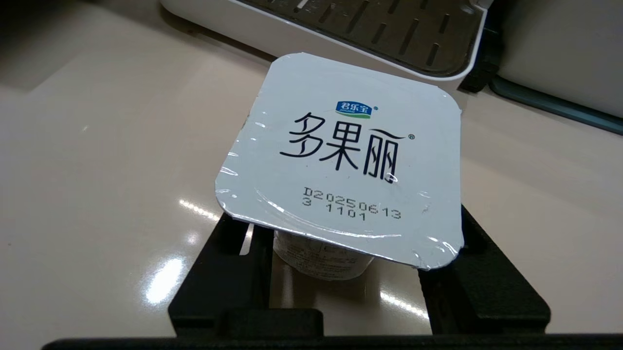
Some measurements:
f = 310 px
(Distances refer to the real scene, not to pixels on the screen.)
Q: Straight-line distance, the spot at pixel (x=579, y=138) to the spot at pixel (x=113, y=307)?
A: Around 10.1 inches
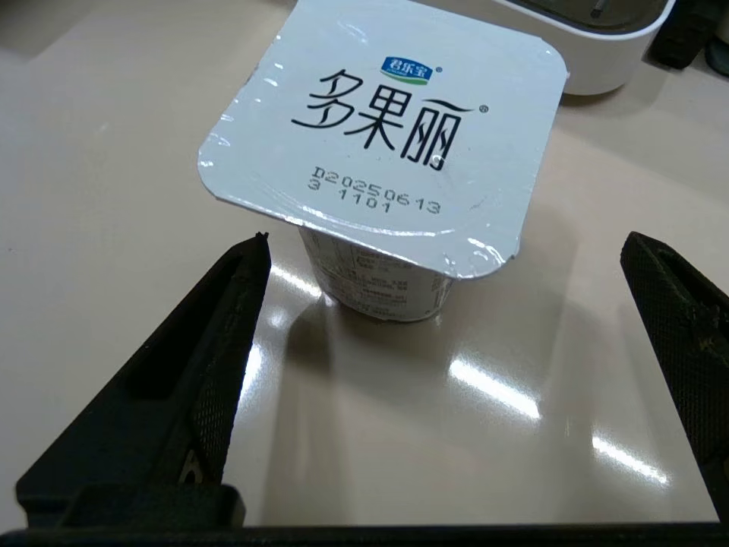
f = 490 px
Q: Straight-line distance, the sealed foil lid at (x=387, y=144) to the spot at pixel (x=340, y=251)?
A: Around 1.0 inches
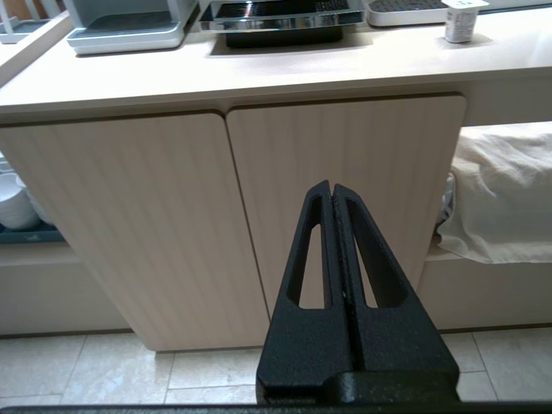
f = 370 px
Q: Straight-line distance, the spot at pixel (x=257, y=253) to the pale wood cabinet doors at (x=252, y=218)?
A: Around 4.5 inches
